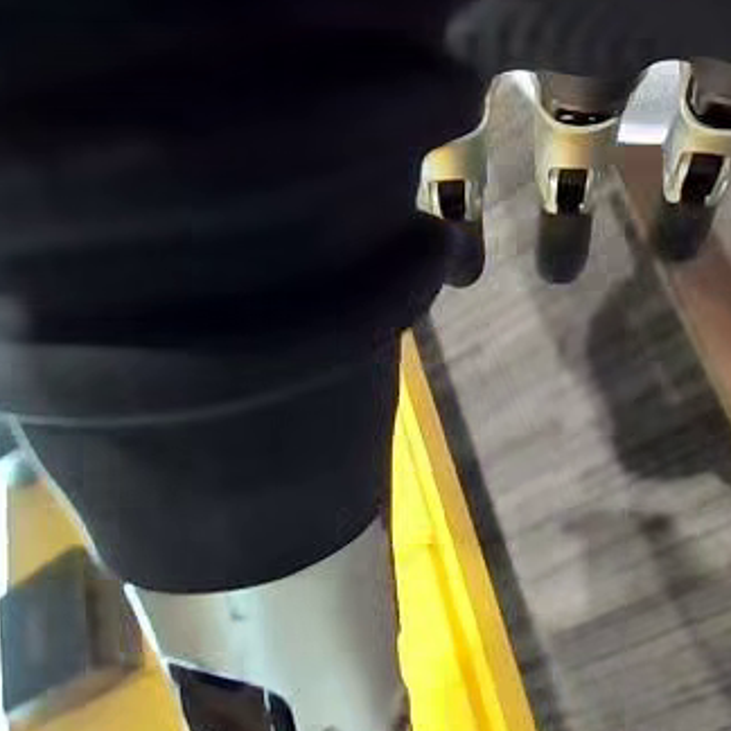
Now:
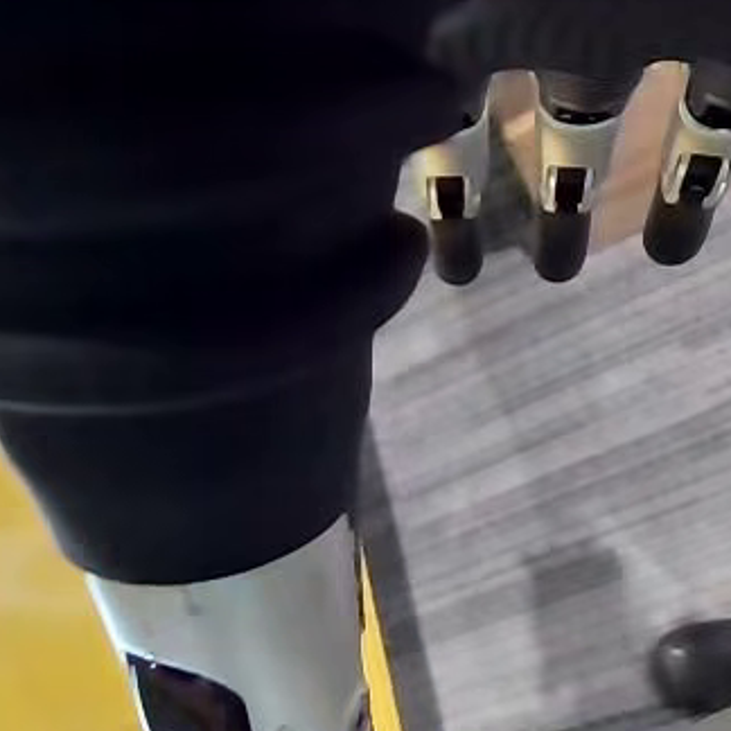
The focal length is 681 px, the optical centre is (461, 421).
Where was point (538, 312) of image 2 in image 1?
out of view
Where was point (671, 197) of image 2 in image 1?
on the gripper
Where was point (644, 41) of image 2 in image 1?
on the gripper
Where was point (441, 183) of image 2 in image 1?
on the gripper
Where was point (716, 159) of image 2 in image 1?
on the gripper
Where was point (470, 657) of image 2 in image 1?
out of view
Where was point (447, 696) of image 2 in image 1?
out of view
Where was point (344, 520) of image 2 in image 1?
on the gripper
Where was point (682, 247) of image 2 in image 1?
on the gripper
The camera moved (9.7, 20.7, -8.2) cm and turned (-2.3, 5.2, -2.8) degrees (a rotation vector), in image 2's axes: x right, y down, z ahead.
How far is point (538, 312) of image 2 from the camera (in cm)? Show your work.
Match in image 1: out of view, so can't triangulate
Estimated depth ≈ 67.5 cm
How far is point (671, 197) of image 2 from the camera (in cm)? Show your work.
Match in image 1: it moves with the camera, so can't triangulate
Estimated depth ≈ 16.4 cm
